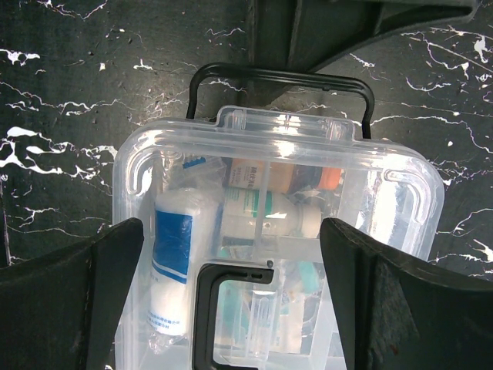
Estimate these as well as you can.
Question: Check whether the dark handle near (290, 76) sits less than 19 cm away from the jaw tips. (yes/no)
Answer: yes

Question: distance from fingertips to the blue label near (173, 227)? Use a full sentence.
Answer: The Euclidean distance from the gripper fingertips to the blue label near (173, 227) is 2.9 cm.

